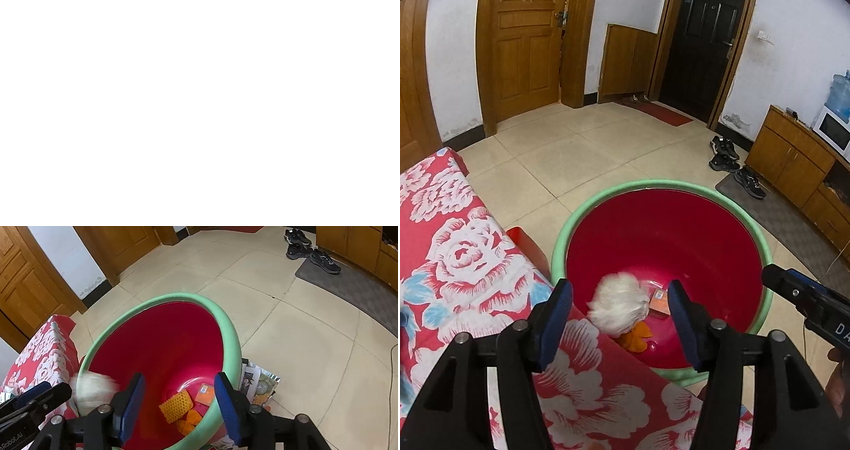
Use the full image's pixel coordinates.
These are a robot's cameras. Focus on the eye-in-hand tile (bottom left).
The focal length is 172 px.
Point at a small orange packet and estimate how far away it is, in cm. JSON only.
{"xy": [206, 394], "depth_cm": 34.8}
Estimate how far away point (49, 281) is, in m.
1.38
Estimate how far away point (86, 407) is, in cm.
19.8
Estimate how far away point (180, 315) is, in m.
0.28
